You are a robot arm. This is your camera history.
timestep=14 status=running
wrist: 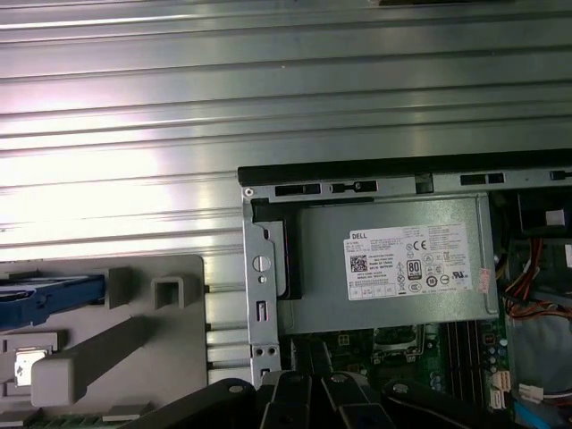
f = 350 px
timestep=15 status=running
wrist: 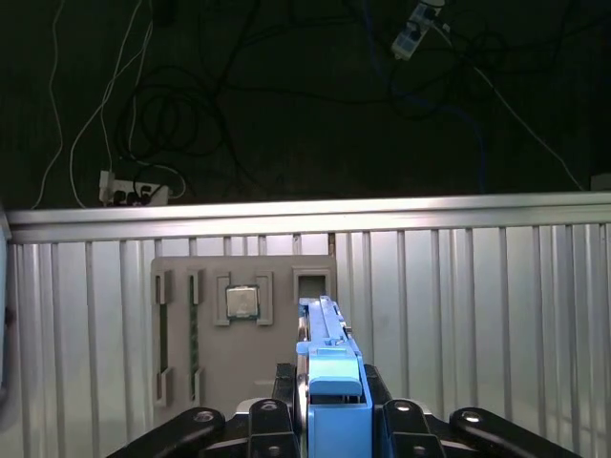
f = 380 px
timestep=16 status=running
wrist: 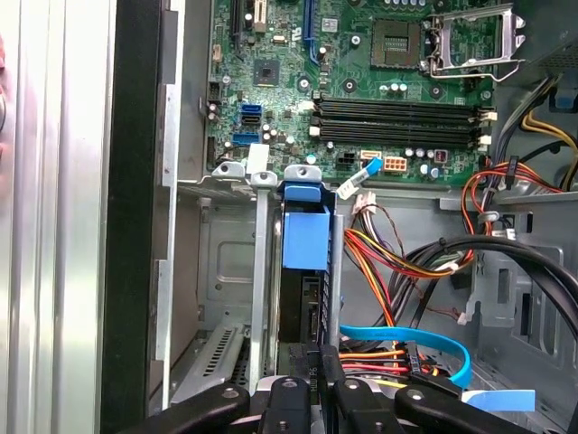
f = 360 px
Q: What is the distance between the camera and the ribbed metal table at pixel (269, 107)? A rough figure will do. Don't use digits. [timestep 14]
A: Thirty-eight centimetres
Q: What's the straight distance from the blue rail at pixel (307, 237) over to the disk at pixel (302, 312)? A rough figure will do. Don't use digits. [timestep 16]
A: Four centimetres
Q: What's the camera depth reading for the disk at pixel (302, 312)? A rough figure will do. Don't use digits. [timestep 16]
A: Seventeen centimetres
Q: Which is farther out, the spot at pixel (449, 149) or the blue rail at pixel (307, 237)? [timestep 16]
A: The spot at pixel (449, 149)
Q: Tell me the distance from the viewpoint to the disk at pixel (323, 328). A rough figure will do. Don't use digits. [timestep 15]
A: Seventeen centimetres
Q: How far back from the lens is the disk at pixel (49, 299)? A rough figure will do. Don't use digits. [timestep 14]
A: Twenty-five centimetres
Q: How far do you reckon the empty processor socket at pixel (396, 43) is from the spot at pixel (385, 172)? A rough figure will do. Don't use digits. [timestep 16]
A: Eleven centimetres
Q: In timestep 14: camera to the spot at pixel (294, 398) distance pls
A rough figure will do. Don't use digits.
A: Ten centimetres
